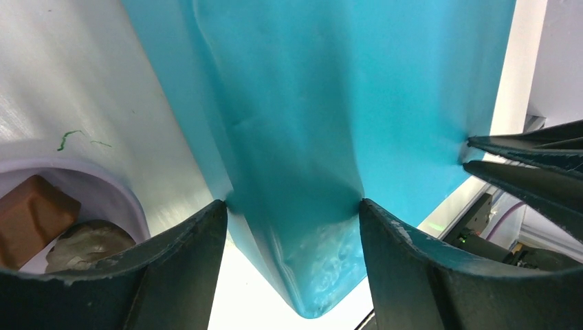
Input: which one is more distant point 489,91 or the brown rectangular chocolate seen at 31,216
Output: point 489,91
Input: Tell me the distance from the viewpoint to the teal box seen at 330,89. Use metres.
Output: 0.115m
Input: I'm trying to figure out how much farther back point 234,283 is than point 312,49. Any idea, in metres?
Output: 0.089m
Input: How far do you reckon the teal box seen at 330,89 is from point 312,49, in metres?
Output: 0.017m
